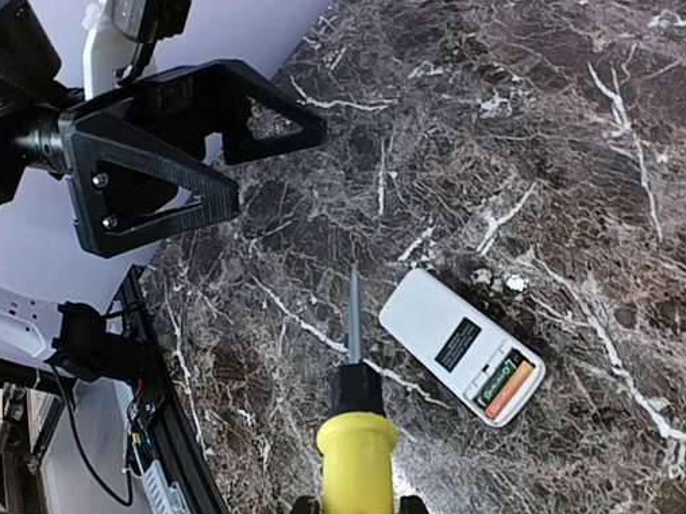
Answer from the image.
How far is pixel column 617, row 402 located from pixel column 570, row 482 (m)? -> roughly 0.057 m
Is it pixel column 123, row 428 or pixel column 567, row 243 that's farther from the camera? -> pixel column 123, row 428
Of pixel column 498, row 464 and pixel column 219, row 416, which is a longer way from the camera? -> pixel column 219, row 416
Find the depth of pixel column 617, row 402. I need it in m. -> roughly 0.236 m
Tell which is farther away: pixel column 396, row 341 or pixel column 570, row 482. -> pixel column 396, row 341
